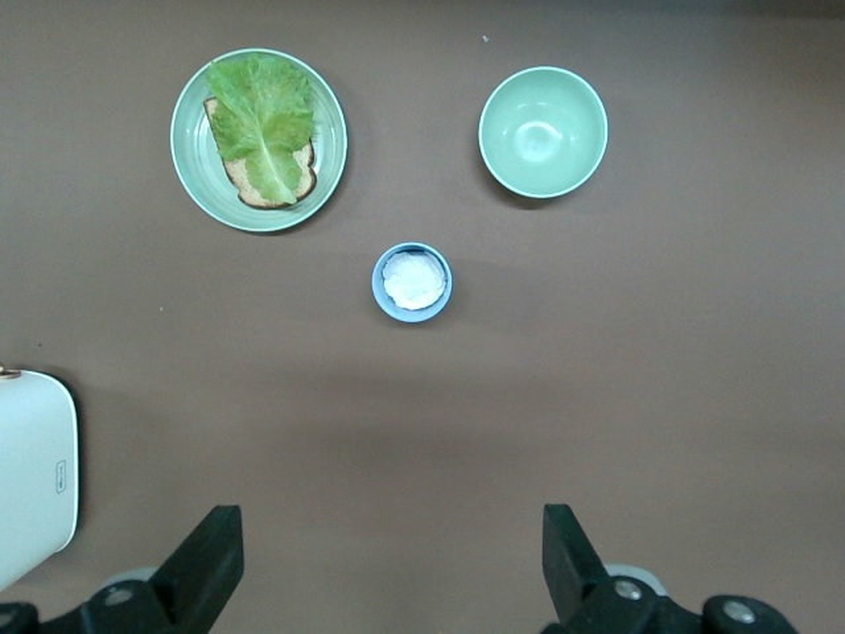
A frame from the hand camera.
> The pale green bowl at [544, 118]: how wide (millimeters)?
Roughly 133mm.
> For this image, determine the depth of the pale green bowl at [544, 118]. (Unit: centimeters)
Roughly 57.0cm.
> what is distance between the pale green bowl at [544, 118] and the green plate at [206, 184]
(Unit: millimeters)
Roughly 392mm.
